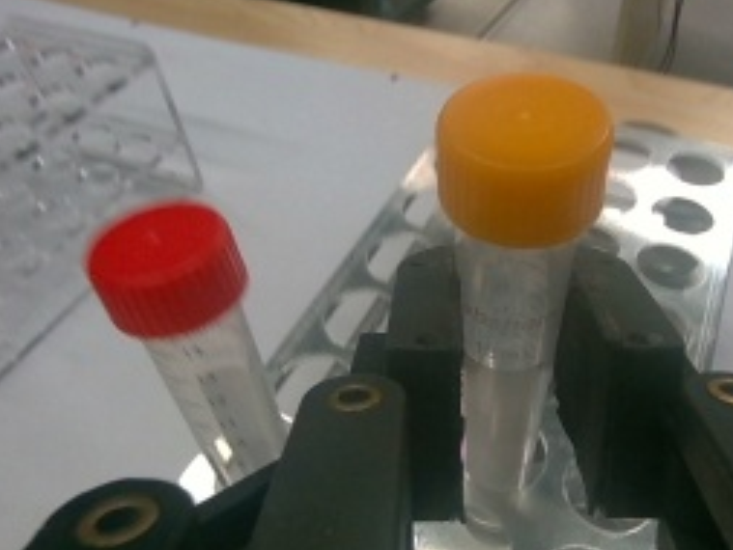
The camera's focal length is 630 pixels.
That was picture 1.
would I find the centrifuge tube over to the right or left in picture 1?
right
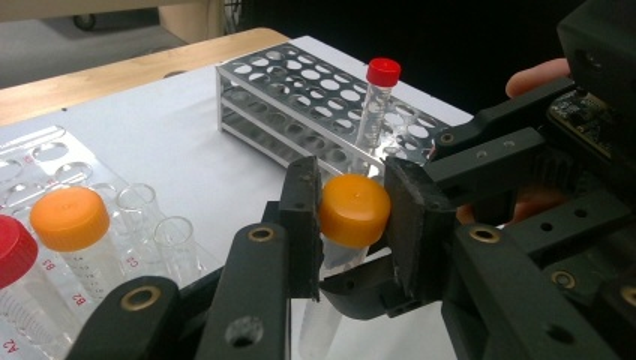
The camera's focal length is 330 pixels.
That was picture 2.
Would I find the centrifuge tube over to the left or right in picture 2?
left
